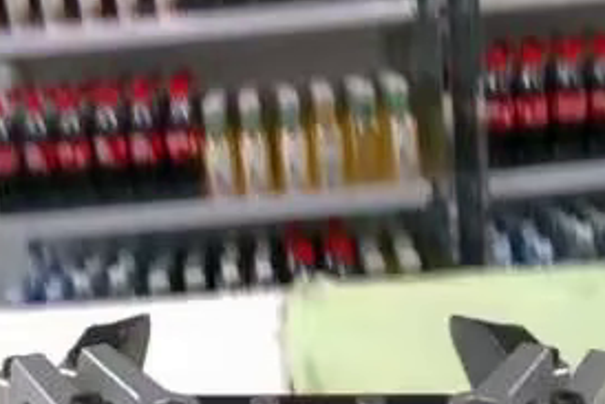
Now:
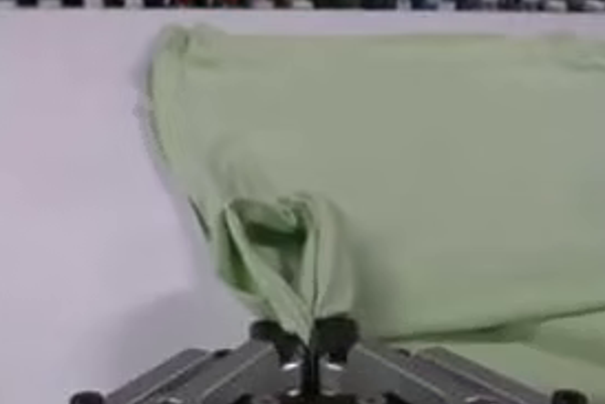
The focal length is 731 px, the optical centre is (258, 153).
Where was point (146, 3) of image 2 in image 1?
[274, 267]
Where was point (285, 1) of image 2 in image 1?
[394, 253]
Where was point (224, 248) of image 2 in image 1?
out of view
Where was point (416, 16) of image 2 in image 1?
[469, 276]
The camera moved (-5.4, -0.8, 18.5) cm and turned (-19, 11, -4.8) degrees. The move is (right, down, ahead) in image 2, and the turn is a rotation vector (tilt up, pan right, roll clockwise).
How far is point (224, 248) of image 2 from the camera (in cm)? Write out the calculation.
Match in image 1: out of view, so can't triangulate
Estimated depth: about 27.9 cm
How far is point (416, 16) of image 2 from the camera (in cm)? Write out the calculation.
Match in image 1: (469, 276)
Lens distortion: small
Without the rotation = (469, 276) rotated by (19, -11, 4.8) degrees = (321, 42)
Parallax in x = 321 - 416 = -95 px
Pixels from centre = 321 - 258 = 63 px
Depth = (focal length * move right - pixels from centre * move ahead) / parallax = (731 * (-5.4) - 63 * 18.5) / (-95) = (-3947.4 - 1165.5) / (-95) = -5112.9 / (-95) = 53.8 cm
